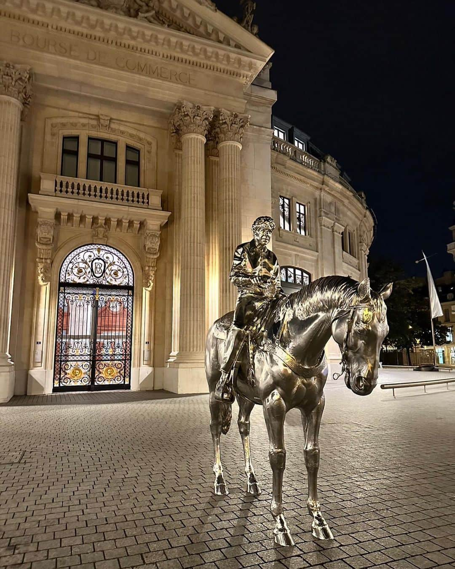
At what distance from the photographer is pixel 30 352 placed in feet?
53.5

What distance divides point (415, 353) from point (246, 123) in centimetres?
4093

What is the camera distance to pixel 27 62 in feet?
52.5

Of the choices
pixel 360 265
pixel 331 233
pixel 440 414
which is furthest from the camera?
pixel 360 265

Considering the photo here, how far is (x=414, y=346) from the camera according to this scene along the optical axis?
48.1 m

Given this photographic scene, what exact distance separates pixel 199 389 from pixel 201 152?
992 cm

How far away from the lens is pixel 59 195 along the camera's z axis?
16.7m

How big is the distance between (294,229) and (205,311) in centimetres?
1114

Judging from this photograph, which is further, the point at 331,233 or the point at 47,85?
the point at 331,233

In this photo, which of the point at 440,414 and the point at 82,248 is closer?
the point at 440,414

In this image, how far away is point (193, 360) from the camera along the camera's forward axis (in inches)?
646

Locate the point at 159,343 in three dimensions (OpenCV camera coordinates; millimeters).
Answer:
(-2970, 2549, 18469)

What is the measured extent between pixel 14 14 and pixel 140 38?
4642 mm

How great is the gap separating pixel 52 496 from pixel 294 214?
2419 centimetres

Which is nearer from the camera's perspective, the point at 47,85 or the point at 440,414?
the point at 440,414

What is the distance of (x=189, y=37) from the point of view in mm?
17969

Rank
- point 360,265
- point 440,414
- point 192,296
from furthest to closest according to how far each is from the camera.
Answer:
point 360,265, point 192,296, point 440,414

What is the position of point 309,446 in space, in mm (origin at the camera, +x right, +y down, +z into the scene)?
(790, 1551, 4086)

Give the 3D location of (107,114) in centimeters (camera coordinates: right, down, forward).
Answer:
(-527, -747, 1870)

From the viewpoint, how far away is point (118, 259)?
1875cm

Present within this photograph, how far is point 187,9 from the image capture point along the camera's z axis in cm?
1864

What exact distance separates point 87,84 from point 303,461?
660 inches

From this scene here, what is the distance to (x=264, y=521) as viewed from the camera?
4.18 m
